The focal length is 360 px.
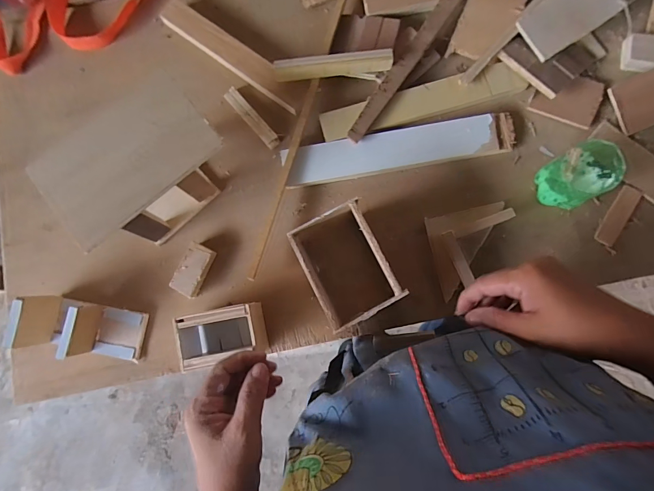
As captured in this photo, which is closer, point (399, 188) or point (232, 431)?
point (232, 431)

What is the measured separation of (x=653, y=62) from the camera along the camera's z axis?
1.377 feet

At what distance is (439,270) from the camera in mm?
422

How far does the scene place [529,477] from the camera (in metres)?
0.18

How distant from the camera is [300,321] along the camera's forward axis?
0.43m

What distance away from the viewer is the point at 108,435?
3.925 ft

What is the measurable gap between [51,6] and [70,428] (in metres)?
1.28

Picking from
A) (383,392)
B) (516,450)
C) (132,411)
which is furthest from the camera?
(132,411)

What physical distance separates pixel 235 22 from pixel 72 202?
1.013 feet

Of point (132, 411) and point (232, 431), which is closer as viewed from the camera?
point (232, 431)

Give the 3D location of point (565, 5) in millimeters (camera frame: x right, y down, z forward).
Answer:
(283, -285, 424)

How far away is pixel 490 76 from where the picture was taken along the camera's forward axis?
1.438ft

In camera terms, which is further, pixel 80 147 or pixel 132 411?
pixel 132 411

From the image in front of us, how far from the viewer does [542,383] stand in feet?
0.76

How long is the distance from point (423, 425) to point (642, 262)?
354 mm

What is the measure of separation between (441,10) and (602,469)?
0.48 m

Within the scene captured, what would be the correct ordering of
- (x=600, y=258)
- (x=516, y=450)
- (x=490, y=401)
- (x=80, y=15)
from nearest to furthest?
(x=516, y=450) < (x=490, y=401) < (x=600, y=258) < (x=80, y=15)

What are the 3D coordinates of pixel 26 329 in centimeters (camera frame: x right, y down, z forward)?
(-33.8, 9.4, 40.2)

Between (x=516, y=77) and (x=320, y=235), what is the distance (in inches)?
12.03

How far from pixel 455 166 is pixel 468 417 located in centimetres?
29.8

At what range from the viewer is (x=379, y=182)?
1.460ft

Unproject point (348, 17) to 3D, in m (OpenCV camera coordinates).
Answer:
(0.028, -0.296, 0.465)

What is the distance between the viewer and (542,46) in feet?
1.38
